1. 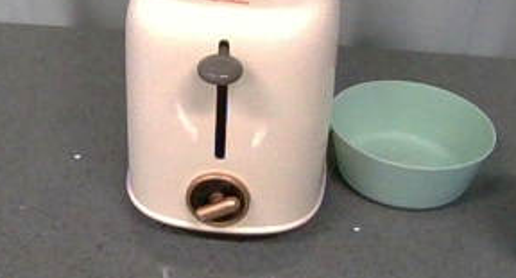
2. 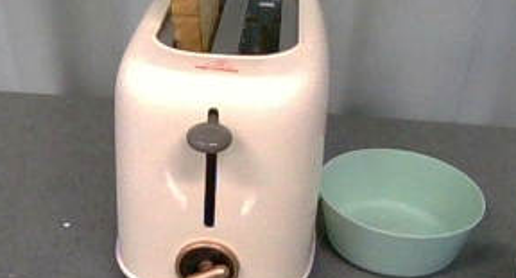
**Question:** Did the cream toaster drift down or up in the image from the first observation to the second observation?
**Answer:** down

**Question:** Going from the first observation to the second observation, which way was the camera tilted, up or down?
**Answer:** up

